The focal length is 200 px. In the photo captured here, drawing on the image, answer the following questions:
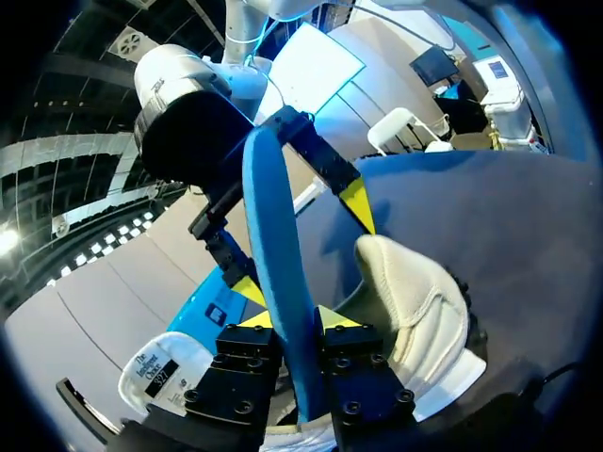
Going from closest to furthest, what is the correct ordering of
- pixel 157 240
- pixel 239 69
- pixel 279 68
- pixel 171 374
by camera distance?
pixel 171 374 < pixel 239 69 < pixel 279 68 < pixel 157 240

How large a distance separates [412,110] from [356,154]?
36.18 inches

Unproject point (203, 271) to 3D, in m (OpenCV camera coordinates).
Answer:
(-1.259, 0.537, 2.335)

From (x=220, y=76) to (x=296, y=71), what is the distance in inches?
67.15

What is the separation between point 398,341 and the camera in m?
0.065

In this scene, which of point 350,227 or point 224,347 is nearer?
point 224,347

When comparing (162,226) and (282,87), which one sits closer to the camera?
(282,87)

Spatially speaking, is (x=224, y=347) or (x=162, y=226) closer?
(x=224, y=347)

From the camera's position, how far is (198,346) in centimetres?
10.8

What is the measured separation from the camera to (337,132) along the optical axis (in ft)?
6.093

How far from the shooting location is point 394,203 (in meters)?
0.343

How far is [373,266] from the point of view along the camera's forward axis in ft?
0.262

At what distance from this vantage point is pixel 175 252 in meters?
2.204

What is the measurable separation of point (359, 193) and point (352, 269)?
0.203m

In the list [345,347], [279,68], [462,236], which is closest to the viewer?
[345,347]

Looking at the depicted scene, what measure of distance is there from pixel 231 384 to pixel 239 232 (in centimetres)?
260.4

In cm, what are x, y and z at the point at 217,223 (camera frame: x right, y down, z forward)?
(-6.8, -0.6, 15.4)

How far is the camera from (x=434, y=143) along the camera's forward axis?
1081mm

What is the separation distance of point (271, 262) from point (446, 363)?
0.099m

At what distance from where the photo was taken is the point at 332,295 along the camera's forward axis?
11.51 inches

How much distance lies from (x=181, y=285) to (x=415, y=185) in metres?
2.496

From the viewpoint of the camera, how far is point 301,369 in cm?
7.5

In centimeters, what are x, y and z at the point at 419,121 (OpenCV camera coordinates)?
(94.8, -86.0, 119.7)
